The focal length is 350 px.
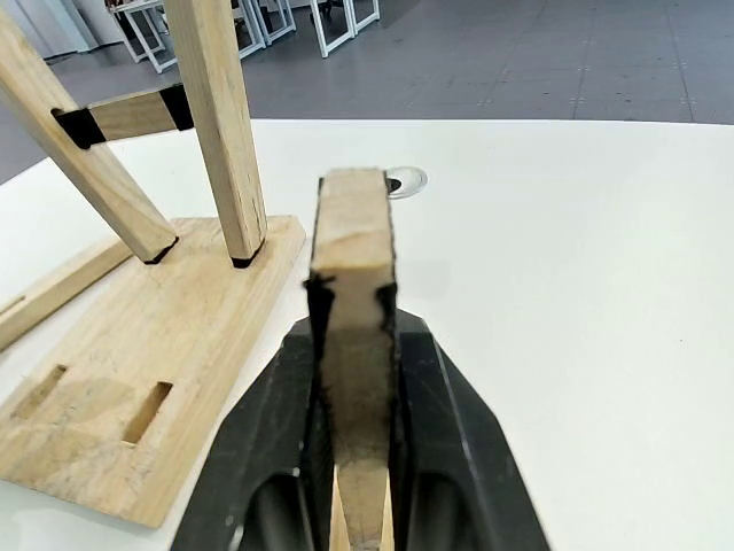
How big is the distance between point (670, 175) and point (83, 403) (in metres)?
0.459

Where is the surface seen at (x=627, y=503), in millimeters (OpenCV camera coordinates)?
(118, 91, 154)

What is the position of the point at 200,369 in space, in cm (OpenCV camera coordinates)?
(-10.0, 4.4, 21.4)

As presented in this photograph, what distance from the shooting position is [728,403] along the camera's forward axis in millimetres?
170

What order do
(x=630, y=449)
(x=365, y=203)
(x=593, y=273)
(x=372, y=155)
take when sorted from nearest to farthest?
1. (x=365, y=203)
2. (x=630, y=449)
3. (x=593, y=273)
4. (x=372, y=155)

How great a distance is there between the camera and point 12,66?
0.215m

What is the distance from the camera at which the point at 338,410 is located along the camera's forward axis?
0.067 meters

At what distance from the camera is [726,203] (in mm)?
253

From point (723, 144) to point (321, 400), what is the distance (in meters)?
0.421

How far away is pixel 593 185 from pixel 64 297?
474mm

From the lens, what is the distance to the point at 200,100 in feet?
0.638

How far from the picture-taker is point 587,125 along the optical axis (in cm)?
35.2

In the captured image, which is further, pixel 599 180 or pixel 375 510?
pixel 599 180

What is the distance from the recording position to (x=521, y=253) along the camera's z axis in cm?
26.1

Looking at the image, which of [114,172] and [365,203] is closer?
[365,203]

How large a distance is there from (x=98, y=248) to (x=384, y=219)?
0.381 metres

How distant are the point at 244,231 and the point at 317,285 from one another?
0.217m

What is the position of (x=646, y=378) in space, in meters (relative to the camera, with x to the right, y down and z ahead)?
(0.152, 0.043, 0.187)

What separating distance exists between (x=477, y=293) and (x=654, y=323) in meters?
0.101

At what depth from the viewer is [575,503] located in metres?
0.157

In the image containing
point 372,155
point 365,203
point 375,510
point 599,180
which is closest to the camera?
point 365,203

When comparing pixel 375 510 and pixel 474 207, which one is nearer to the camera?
pixel 375 510

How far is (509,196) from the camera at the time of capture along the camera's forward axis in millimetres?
306
